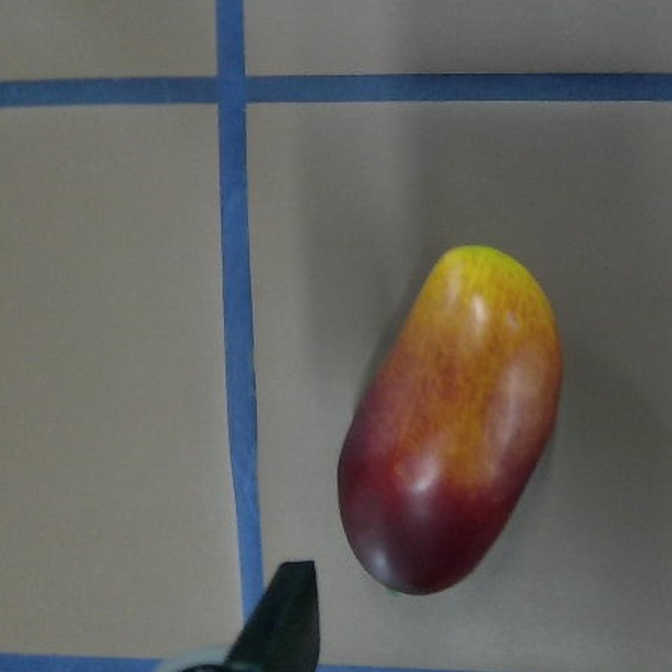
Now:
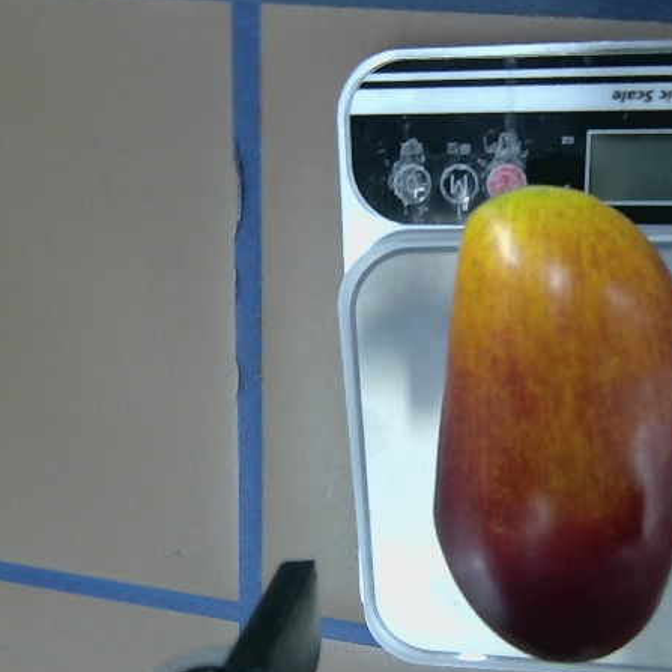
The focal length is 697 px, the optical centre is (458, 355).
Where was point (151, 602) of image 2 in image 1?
out of view
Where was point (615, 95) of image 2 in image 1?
out of view
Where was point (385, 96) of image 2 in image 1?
out of view
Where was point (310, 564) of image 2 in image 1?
on the gripper
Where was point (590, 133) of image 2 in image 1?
out of view
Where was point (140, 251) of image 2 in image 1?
out of view
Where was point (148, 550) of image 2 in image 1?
out of view
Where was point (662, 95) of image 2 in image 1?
out of view
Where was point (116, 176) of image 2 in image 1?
out of view
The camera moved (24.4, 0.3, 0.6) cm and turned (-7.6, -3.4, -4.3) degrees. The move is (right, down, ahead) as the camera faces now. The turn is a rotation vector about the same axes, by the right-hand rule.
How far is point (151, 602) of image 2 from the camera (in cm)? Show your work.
Same point in image 1: out of view, so can't triangulate
Depth by eye: about 29.4 cm
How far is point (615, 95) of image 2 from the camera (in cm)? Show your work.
Same point in image 1: out of view, so can't triangulate
Depth by eye: about 20.1 cm
